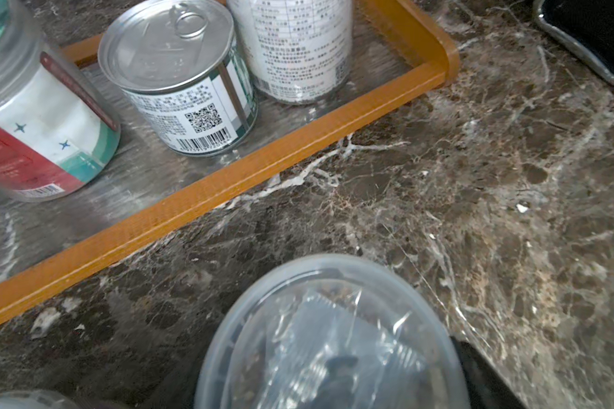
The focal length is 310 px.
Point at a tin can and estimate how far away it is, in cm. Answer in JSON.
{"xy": [166, 54], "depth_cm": 17.5}
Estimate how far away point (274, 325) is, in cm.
8.6
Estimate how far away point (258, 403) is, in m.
0.078
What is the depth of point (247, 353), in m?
0.083
